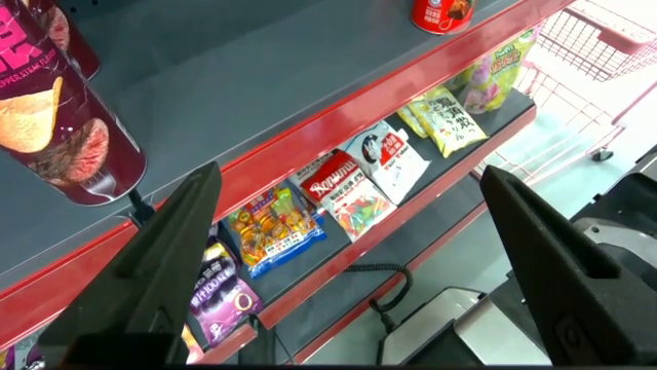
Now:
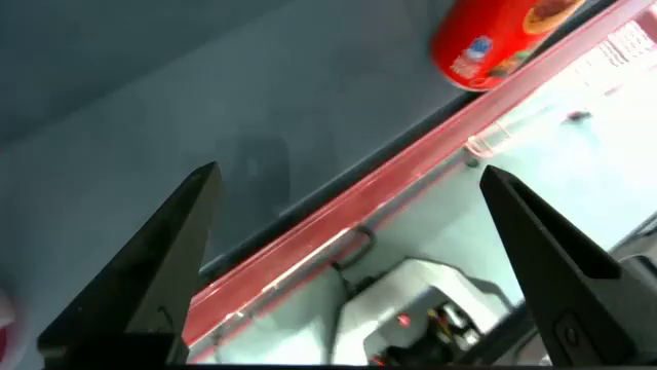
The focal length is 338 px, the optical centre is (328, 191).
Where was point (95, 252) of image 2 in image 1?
[191, 124]
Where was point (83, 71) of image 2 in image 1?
[187, 43]
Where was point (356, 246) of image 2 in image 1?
[395, 285]
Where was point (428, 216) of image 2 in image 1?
[462, 256]
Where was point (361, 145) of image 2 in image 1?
[366, 63]
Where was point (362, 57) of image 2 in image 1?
[364, 23]
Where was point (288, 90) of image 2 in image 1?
[315, 42]
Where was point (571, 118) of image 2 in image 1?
[594, 159]
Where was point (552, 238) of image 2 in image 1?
on the gripper
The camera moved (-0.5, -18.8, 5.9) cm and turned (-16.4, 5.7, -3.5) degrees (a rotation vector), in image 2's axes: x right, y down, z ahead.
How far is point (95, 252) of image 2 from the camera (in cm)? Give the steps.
Same point in image 1: (191, 124)
Lens distortion: small
Without the rotation = (191, 124) rotated by (16.4, -5.7, 3.5) degrees = (140, -4)
Shift in y = -4 − 252 = -256 px
Pixels from centre = -4 − 191 = -195 px
Depth = (focal length × move down − pixels from centre × move ahead) / shift = (338 × (-18.8) − (-195) × 5.9) / (-256) = (-6354.4 − (-1150.5)) / (-256) = -5203.9 / (-256) = 20.3 cm
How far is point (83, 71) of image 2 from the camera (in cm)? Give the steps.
Same point in image 1: (187, 43)
Lens distortion: small
Without the rotation = (187, 43) rotated by (16.4, -5.7, 3.5) degrees = (126, -119)
Shift in y = -119 − 71 = -190 px
Pixels from centre = -119 − 191 = -310 px
Depth = (focal length × move down − pixels from centre × move ahead) / shift = (338 × (-18.8) − (-310) × 5.9) / (-190) = (-6354.4 − (-1829)) / (-190) = -4525.4 / (-190) = 23.8 cm
